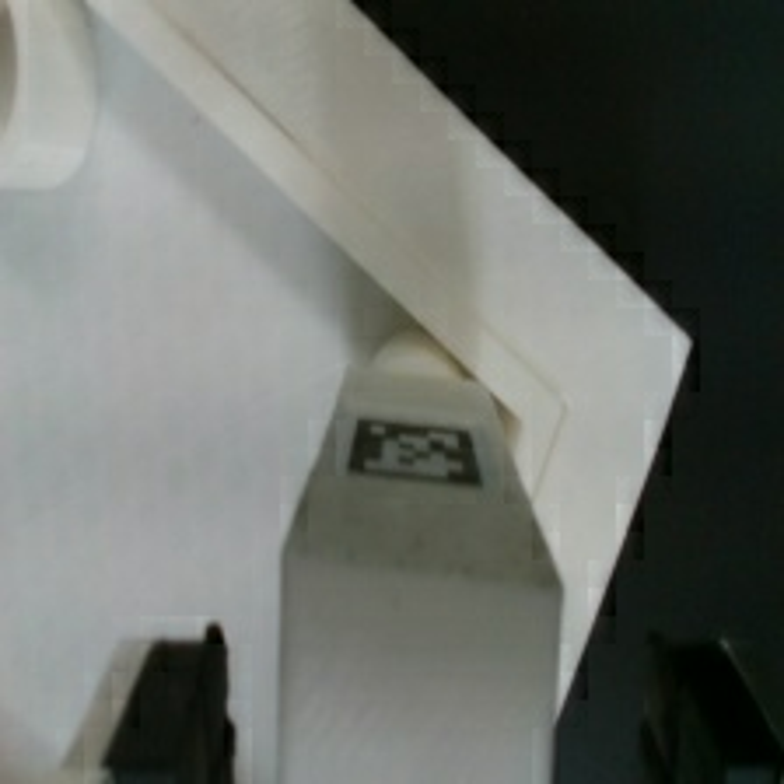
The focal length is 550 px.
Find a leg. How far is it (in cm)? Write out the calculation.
Position in the image: (421, 579)
Edge pixels: (288, 556), (547, 556)
Apparent span = 547 - 288 = 259 px
Actual span ≈ 3.0 cm
Depth = focal length · actual span / apparent span = 550 · 3.0 / 259 = 6.4 cm
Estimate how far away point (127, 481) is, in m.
0.158
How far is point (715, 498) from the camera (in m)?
0.153
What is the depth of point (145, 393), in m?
0.155
